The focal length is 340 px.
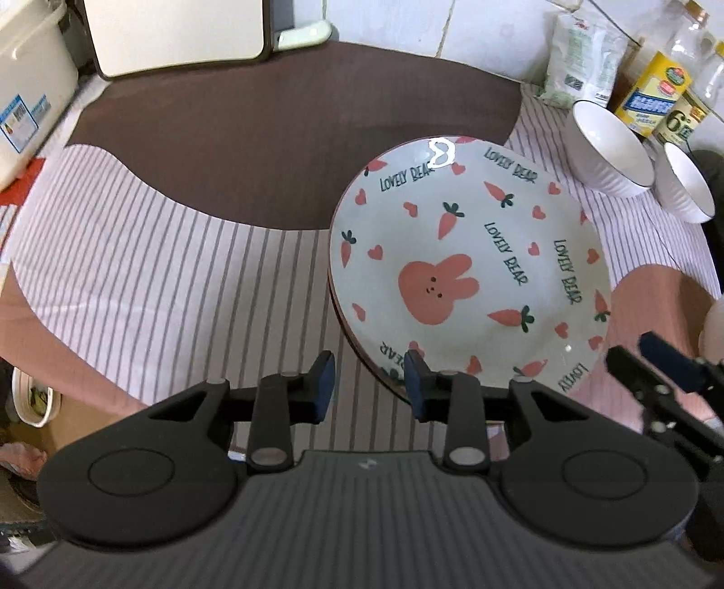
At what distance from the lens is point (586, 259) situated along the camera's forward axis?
0.706 feet

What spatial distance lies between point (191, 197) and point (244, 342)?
0.135 m

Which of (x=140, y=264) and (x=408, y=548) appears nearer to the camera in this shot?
(x=408, y=548)

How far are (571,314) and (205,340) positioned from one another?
259 mm

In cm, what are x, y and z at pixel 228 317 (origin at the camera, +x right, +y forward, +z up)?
(-9.5, 22.2, -2.6)

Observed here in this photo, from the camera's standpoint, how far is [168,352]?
0.208 meters

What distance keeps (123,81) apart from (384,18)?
361 mm

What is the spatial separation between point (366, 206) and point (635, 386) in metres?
0.195

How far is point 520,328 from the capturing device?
0.697ft

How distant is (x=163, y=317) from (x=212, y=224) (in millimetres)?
83

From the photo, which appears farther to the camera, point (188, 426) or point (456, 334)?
point (456, 334)

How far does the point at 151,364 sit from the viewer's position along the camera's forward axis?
0.203 m

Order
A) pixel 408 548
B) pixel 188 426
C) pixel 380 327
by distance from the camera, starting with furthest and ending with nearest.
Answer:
pixel 380 327
pixel 188 426
pixel 408 548

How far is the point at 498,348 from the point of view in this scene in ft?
0.668

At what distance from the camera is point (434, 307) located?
8.40 inches

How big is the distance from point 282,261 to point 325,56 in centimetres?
27.2

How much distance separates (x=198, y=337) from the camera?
0.214 meters

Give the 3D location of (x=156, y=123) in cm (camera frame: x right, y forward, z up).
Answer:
(-22.4, 28.4, 16.9)

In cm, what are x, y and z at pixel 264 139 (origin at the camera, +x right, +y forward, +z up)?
(-9.2, 28.2, 12.9)

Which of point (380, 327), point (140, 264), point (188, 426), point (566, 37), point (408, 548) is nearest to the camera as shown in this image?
point (408, 548)

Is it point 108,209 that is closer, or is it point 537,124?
point 108,209

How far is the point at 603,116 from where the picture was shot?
285mm

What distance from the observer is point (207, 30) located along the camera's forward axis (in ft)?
0.929
